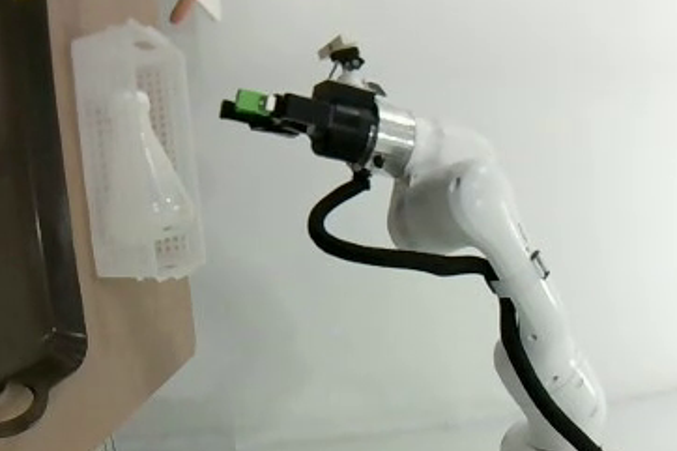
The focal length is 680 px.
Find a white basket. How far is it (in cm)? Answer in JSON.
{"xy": [122, 58], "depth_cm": 67.2}
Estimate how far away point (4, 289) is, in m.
0.538
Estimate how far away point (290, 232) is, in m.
1.669
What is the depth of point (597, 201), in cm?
154.8
